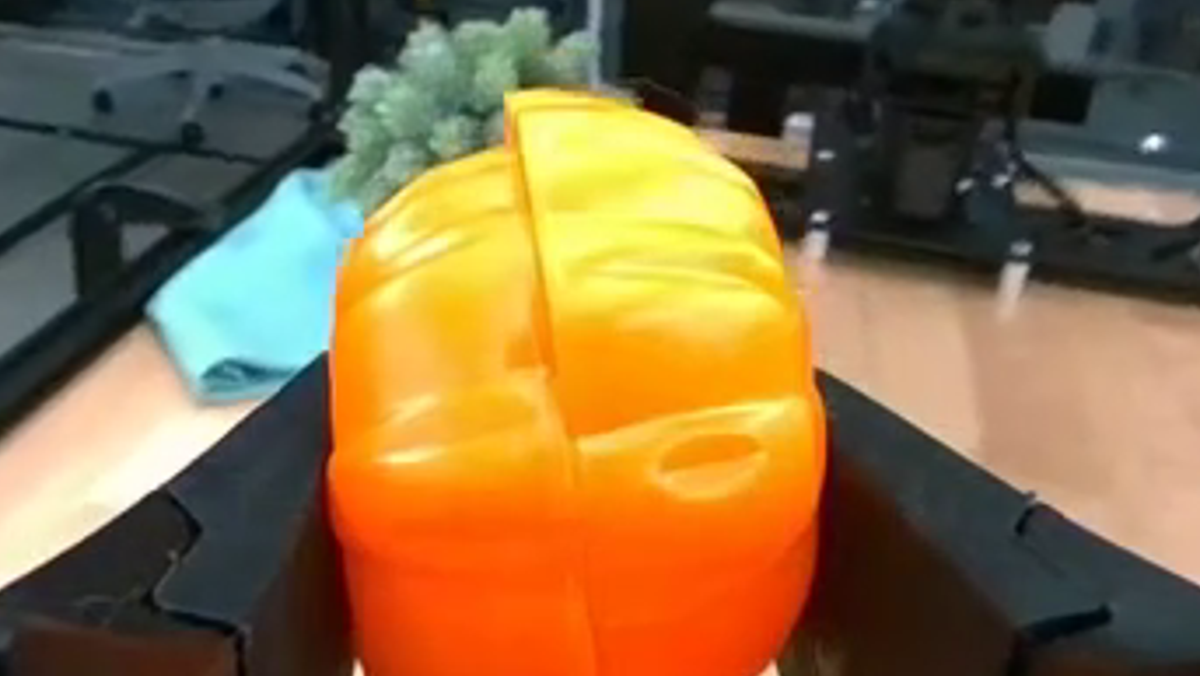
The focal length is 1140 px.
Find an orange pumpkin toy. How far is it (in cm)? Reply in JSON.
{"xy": [579, 443], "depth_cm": 7.6}
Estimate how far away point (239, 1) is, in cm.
327.7
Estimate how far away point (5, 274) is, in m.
2.332
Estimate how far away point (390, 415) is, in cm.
8.1
